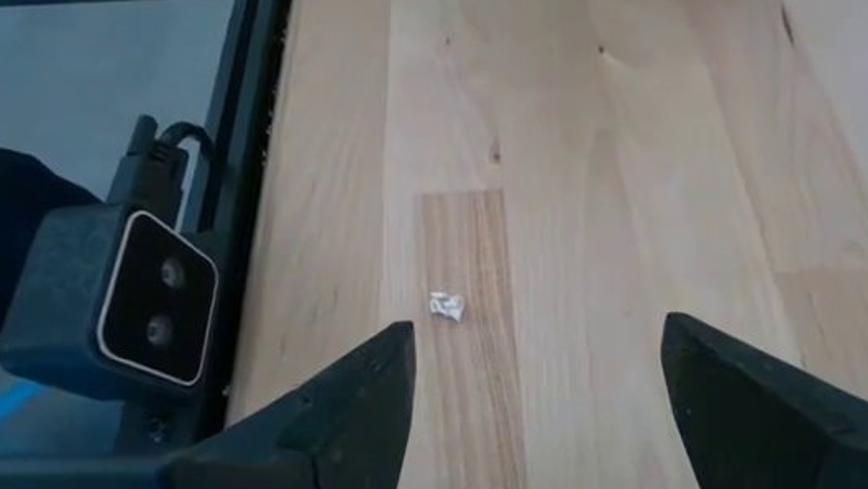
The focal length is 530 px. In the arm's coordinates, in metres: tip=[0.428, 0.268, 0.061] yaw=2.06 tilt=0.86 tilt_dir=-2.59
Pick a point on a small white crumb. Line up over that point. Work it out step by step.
Small white crumb: pixel (445, 307)
Where the gripper would land: (530, 422)
Gap right in the picture: about -0.028 m
Gap up in the picture: about 0.039 m
Picture right, in the arm's axes = (cos(yaw), sin(yaw)) = (cos(2.06), sin(2.06)) = (-0.470, 0.883)
Picture up, in the arm's axes = (-sin(yaw), cos(yaw)) = (-0.883, -0.470)
Move = gap right * picture right + gap up * picture up = -0.028 * (-0.470, 0.883) + 0.039 * (-0.883, -0.470) = (-0.021, -0.043) m
Target = tip + move = (0.428, 0.268) + (-0.021, -0.043) = (0.407, 0.225) m
Length of the move = sqrt((-0.021)^2 + (-0.043)^2) = 0.048 m
Lined up already (within 0.02 m)? 0.048 >= 0.02, so no
